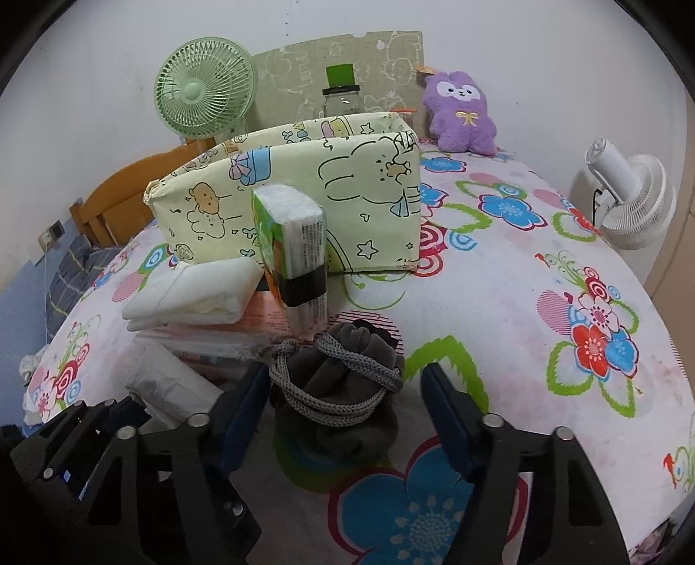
### Compared with the dark grey drawstring pouch at 338,391, is the flower-print sheet at 543,304 closer to the camera? Write 1 for yes and 0 for no.
0

### Quick sanity check: the purple plush toy at 461,113 more than 90 cm out from the camera? Write 1 for yes and 0 for no.
0

### Please tell me the depth of the surface at 265,234 as seen from the camera.
roughly 12.4 cm

### How far back from the lens is the surface at 260,271?
roughly 18.3 cm

### what is distance of the surface at 434,509 to the camera
roughly 8.1 cm

